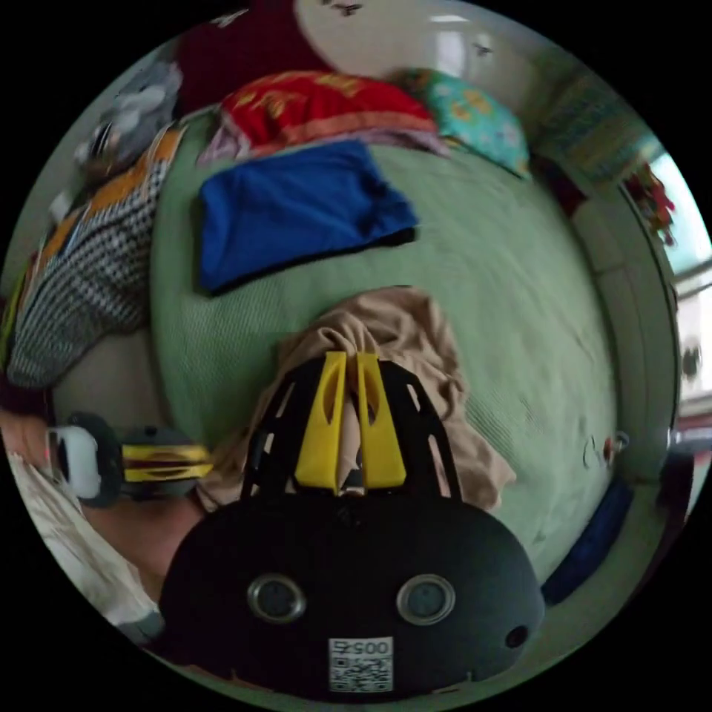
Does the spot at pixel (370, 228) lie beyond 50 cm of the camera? no
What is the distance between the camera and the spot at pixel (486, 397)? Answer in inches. 12.2 in
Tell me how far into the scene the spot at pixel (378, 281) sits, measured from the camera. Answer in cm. 29.9 cm
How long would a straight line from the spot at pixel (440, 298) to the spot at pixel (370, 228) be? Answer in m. 0.159 m
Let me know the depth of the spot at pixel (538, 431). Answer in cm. 34.6 cm
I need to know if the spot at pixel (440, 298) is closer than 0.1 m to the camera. no
